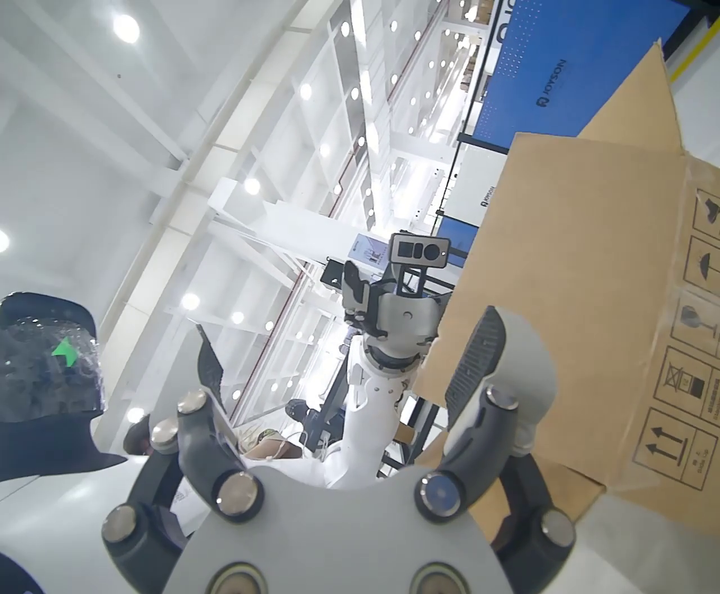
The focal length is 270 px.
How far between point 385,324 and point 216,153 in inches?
171.20

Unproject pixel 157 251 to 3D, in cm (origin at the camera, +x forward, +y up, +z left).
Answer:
(357.4, 71.2, 249.6)

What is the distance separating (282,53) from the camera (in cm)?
364.3

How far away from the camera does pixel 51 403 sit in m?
0.348

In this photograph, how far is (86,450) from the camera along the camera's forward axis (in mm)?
365

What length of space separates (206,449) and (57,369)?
18.66 inches

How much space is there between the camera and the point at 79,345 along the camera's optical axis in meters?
0.408

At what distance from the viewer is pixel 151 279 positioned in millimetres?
3548

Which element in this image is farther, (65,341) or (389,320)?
(65,341)

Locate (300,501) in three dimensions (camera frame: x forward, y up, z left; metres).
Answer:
(0.062, -0.044, 0.010)

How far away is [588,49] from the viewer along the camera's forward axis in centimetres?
147.1

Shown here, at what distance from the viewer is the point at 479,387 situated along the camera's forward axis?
8.0cm

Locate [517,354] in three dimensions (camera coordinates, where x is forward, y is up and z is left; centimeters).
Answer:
(7.9, -1.5, -5.0)

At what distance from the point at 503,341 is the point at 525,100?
285.0 cm

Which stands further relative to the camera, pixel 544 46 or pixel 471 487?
pixel 544 46

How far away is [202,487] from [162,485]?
2.0 centimetres

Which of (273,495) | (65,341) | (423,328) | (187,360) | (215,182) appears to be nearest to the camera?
(273,495)

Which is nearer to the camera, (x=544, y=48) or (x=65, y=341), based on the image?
(x=65, y=341)

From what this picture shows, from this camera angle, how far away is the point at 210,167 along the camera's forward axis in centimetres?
360.2

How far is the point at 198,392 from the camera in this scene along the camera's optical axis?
8.3 centimetres

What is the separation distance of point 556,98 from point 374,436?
274.4 cm

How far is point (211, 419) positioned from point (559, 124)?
9.854ft

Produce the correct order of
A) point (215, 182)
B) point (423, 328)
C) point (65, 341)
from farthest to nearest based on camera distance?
1. point (215, 182)
2. point (65, 341)
3. point (423, 328)
